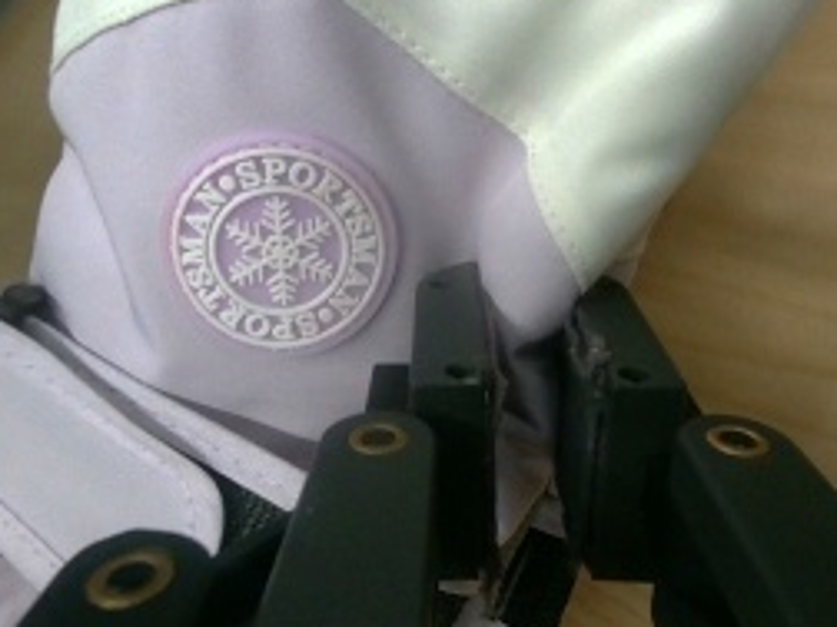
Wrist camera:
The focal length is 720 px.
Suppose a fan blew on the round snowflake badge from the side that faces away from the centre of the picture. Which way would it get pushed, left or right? right
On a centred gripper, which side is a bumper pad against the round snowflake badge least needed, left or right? right
